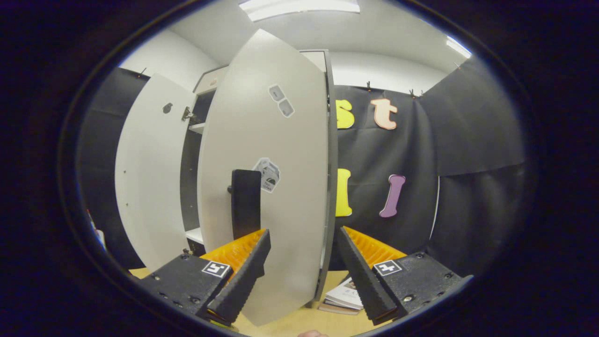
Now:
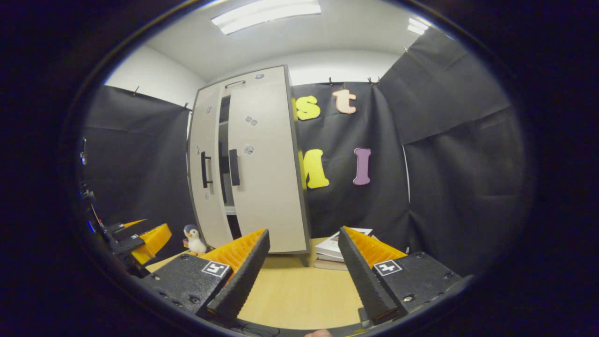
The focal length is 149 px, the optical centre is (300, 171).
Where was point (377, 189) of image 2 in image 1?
[401, 222]
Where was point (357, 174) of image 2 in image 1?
[385, 205]
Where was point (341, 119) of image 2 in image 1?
[378, 135]
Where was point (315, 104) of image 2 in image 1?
[349, 111]
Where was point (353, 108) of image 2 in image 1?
[393, 124]
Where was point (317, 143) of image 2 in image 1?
[346, 161]
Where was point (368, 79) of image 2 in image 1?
[410, 91]
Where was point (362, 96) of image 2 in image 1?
[403, 110]
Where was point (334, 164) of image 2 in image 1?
[362, 190]
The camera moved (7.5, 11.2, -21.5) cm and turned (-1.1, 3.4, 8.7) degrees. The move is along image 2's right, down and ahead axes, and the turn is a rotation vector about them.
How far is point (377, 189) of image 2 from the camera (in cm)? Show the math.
In image 1: (401, 222)
Lens distortion: too large to triangulate
Depth ≈ 99.2 cm
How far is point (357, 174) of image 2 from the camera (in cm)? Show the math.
In image 1: (385, 205)
Lens distortion: too large to triangulate
Depth ≈ 100.7 cm
